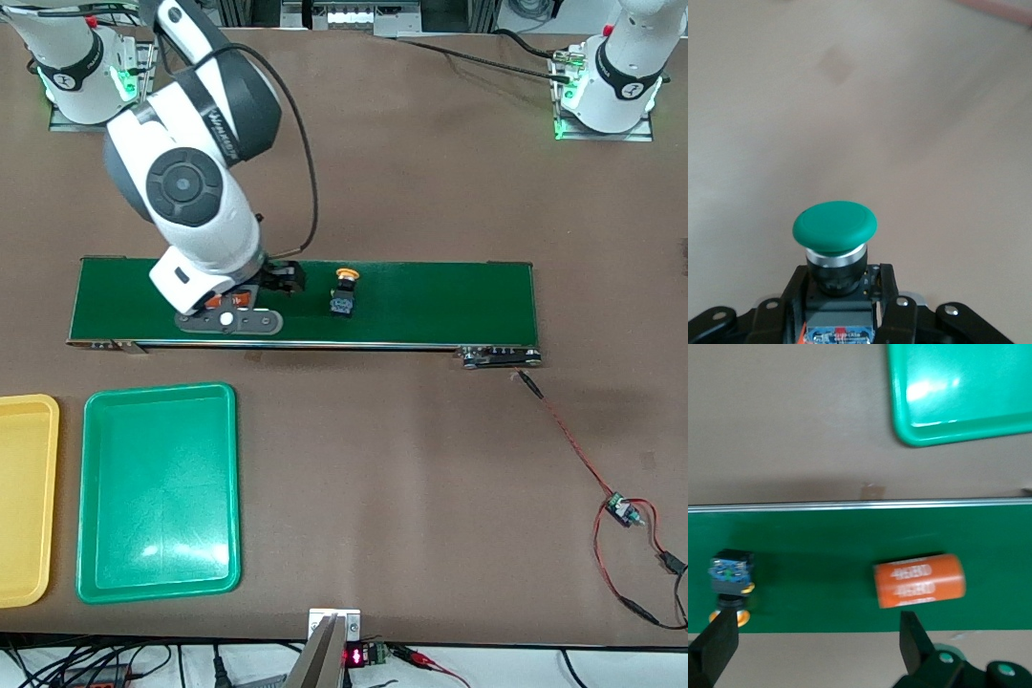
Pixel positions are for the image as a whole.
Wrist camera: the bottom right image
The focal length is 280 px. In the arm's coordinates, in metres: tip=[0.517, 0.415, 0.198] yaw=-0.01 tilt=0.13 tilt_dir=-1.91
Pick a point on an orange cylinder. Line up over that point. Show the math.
Orange cylinder: at (920, 580)
Going straight down, the gripper lands at: (833, 543)
Offset right in the image ≈ 0.086 m
Offset up in the image ≈ -0.030 m
Image right, in the arm's axes = (cos(yaw), sin(yaw)) = (cos(-0.01), sin(-0.01)) = (1.000, -0.010)
Image up, in the arm's axes = (-sin(yaw), cos(yaw)) = (0.010, 1.000)
Move = offset right × image right + offset up × image up = 0.086 × (1.000, -0.010) + (-0.030) × (0.010, 1.000) = (0.086, -0.031) m
Target = tip + move = (0.517, 0.415) + (0.086, -0.031) = (0.603, 0.384) m
Distance to move = √(0.086² + (-0.031)²) = 0.091 m
Lined up before moving (within 0.02 m)? 0.091 ≥ 0.02, so no
